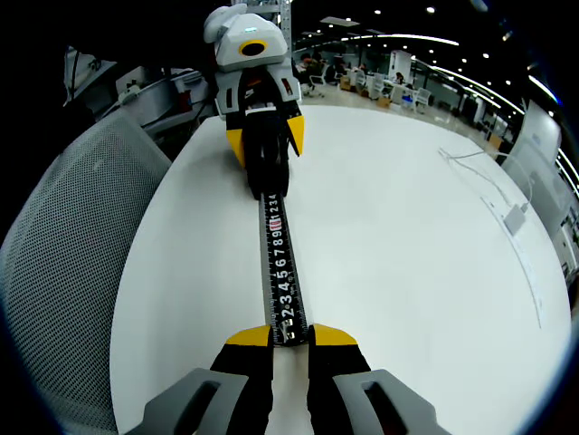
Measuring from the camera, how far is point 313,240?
0.172m

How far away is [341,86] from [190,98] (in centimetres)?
406.3

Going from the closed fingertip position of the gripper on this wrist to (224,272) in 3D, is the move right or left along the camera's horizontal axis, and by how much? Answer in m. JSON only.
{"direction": "left", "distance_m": 0.060}

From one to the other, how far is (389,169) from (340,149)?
8.6 centimetres

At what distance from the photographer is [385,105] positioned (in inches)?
114.27

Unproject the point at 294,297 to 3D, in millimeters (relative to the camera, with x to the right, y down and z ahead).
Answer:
(2, 46, 128)

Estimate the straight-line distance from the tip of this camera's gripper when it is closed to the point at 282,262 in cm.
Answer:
4.5

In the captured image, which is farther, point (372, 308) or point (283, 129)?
point (283, 129)

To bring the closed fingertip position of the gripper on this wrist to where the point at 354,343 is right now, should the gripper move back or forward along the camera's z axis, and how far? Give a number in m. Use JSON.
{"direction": "back", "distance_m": 0.048}

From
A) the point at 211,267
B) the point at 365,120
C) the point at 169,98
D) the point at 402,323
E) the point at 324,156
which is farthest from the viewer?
the point at 169,98

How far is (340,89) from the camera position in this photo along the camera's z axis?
351.7cm

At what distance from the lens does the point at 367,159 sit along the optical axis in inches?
10.53

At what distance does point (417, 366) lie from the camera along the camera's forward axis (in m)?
0.096

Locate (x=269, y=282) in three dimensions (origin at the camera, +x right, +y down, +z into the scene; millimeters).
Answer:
(-16, 38, 139)

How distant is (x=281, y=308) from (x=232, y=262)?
0.061 m

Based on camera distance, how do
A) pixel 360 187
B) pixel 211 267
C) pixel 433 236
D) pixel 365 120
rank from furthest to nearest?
pixel 365 120 → pixel 360 187 → pixel 433 236 → pixel 211 267

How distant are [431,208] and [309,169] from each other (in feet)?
0.571

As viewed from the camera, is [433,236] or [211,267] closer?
[211,267]

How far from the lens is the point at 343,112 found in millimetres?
438

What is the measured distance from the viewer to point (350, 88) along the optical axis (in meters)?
3.370

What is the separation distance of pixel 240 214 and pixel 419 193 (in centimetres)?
23.7

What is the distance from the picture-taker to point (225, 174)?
0.240 metres

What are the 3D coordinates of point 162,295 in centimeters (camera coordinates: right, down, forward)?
(-11.3, 5.7, 13.4)

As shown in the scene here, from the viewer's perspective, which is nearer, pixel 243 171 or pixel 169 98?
pixel 243 171

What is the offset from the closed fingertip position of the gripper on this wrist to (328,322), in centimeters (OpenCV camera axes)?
(2.3, 0.4, 0.1)

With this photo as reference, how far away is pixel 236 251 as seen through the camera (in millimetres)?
165

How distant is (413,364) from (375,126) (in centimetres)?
47.1
